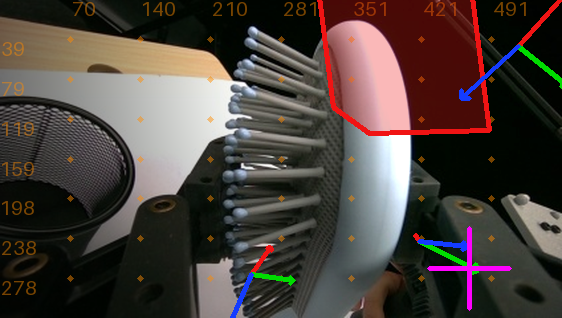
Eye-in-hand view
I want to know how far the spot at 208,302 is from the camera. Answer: 10.7 inches
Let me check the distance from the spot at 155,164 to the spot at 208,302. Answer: 6.1 inches
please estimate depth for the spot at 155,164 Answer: 12.6 inches
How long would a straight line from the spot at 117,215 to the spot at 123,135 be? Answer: 3.7 inches
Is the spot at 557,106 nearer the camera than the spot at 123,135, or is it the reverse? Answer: The spot at 123,135
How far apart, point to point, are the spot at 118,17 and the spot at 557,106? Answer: 47.5 inches
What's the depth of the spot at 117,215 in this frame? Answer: 10.3 inches
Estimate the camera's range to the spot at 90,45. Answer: 15.2 inches
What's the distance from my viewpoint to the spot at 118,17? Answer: 30.5 inches
